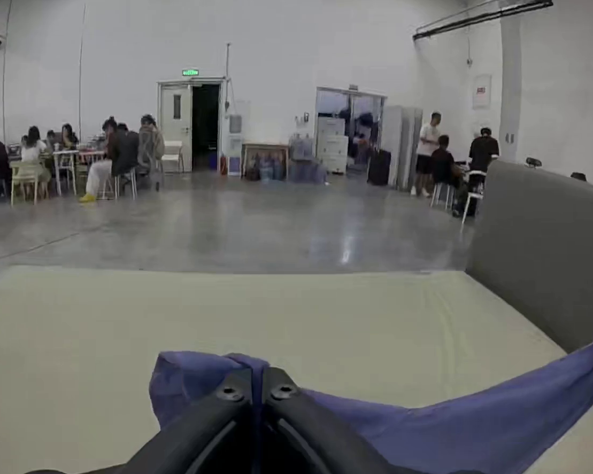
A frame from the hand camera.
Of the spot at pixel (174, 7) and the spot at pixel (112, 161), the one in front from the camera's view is the spot at pixel (112, 161).
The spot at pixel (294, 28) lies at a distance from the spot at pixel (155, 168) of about 14.3ft.
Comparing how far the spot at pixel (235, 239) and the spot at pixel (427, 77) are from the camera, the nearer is the spot at pixel (235, 239).
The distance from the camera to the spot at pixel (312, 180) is 20.5ft.
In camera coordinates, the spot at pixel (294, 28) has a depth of 19.0ft.
